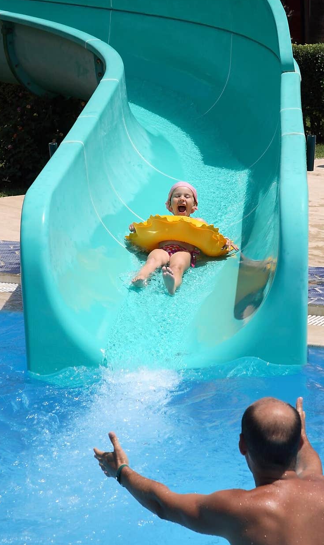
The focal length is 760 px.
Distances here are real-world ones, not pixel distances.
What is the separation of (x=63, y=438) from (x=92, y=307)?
3.59ft

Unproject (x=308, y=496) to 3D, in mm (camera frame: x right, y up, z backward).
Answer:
(384, -586, -1992)

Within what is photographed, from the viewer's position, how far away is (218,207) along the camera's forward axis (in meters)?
6.07

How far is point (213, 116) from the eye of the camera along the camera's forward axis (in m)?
7.97

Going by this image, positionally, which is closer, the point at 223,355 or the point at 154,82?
the point at 223,355

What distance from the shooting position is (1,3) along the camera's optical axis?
31.1 feet

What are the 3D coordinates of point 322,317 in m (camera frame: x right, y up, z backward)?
(1.03, -0.29, -4.91)

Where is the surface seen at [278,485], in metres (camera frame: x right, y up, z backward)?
(0.30, -0.56, -1.99)

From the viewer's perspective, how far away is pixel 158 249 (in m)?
5.11

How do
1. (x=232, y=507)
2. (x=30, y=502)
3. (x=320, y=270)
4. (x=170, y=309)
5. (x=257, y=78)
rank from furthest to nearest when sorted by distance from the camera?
(x=257, y=78) > (x=320, y=270) > (x=170, y=309) > (x=30, y=502) > (x=232, y=507)

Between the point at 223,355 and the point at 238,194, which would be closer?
the point at 223,355

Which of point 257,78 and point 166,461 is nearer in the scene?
point 166,461

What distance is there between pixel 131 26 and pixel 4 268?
4.45 m

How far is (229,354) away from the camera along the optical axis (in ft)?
13.9

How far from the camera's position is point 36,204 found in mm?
4348

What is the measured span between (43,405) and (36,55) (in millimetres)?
5503

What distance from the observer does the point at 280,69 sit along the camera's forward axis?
6471mm

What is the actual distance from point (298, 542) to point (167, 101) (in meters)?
6.95

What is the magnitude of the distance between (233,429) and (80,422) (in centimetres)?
75

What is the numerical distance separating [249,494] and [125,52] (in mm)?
7868

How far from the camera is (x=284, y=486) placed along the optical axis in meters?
1.98

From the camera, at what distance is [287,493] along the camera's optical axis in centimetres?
196

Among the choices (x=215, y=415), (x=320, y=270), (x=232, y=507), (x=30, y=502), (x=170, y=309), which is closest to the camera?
(x=232, y=507)
